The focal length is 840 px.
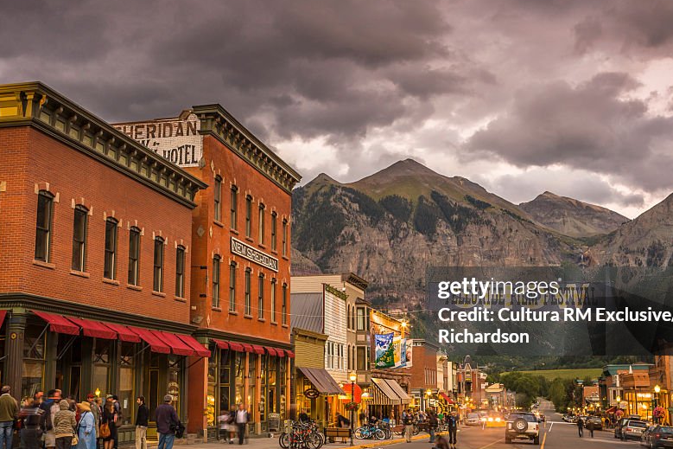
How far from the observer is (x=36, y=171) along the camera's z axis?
87.5 feet

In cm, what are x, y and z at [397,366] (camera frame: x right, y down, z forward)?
(552, 1275, 7605)

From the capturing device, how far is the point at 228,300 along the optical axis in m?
43.3

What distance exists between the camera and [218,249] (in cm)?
4194

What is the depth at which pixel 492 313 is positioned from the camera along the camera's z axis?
51.3m

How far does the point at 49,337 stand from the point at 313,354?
3314cm

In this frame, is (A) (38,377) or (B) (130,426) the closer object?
(A) (38,377)

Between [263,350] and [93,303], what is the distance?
18.4 meters

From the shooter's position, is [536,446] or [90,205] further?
[536,446]

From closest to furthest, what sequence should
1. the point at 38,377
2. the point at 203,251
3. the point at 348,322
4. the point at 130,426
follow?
the point at 38,377, the point at 130,426, the point at 203,251, the point at 348,322

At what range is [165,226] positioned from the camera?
36.4m

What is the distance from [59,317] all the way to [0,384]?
2.66 meters

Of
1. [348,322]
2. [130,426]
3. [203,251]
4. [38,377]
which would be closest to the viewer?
[38,377]

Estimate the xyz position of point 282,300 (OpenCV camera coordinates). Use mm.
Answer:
(-3335, 4731, 52548)

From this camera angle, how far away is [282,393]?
170 feet

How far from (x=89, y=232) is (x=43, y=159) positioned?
3820 mm

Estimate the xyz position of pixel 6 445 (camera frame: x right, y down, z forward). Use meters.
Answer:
(-9.02, 6.05, 23.16)

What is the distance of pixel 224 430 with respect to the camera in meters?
41.2

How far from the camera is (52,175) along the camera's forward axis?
27629 mm

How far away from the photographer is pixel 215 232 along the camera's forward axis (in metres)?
41.8

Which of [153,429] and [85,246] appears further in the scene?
[153,429]

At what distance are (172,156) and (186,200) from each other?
425 centimetres

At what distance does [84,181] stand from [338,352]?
131 feet
